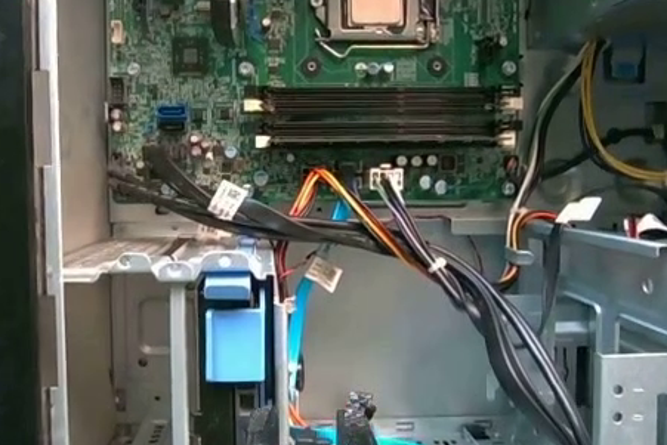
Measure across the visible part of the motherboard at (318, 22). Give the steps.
Real size: about 24.2 cm
Endpoints: (110, 22), (518, 22)
Apparent size = 518 - 110 = 408 px
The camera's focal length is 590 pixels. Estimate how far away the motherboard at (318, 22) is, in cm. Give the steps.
Depth = focal length * real size / apparent size = 590 * 24.2 / 408 = 35.0 cm
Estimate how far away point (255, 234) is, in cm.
29.1
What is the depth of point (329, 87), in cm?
34.2
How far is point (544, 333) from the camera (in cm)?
29.4
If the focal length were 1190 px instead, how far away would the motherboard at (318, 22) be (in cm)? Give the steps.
Depth = focal length * real size / apparent size = 1190 * 24.2 / 408 = 70.6 cm
